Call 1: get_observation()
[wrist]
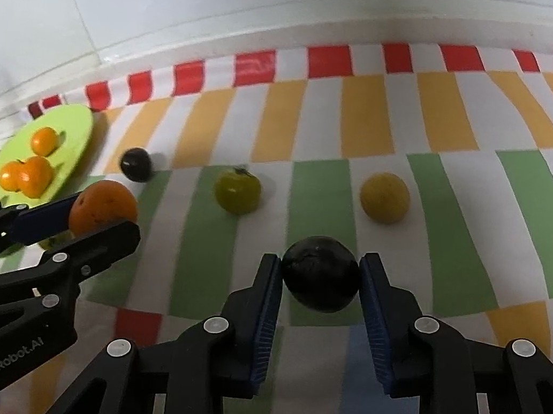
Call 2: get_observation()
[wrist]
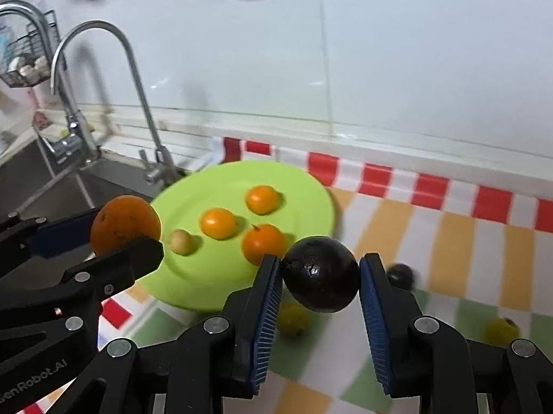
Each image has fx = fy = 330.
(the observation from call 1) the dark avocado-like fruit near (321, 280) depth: 0.110 meters
